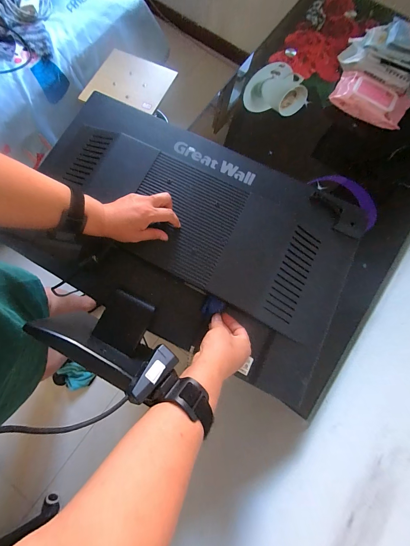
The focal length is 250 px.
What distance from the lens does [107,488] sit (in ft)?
0.773

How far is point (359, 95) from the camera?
55.5 cm

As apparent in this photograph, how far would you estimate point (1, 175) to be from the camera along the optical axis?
25.2 cm

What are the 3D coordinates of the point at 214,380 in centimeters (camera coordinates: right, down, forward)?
(0.6, 12.6, 34.2)

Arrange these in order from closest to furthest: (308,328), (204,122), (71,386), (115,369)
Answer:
(115,369) → (308,328) → (204,122) → (71,386)

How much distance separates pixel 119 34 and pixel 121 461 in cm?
129.2

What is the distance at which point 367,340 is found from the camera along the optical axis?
552mm

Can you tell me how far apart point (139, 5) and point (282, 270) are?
49.37 inches

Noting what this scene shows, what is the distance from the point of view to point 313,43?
0.615 m

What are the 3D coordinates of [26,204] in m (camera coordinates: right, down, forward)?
(-0.233, -0.090, 0.290)

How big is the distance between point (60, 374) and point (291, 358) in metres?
1.008

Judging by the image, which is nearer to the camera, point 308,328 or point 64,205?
point 64,205

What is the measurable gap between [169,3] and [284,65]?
1837 millimetres

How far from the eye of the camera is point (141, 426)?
28.7 centimetres

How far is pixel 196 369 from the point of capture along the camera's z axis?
13.51 inches

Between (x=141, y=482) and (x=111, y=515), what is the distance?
2.9 centimetres

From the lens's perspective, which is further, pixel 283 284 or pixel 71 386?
pixel 71 386

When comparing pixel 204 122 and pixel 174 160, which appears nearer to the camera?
pixel 174 160

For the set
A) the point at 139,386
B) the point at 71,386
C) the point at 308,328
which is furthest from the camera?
the point at 71,386

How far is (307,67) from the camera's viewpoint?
0.615 meters

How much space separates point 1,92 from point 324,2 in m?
1.037

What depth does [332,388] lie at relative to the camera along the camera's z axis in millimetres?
531

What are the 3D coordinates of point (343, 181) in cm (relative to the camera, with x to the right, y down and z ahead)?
(29.2, -20.7, 56.9)
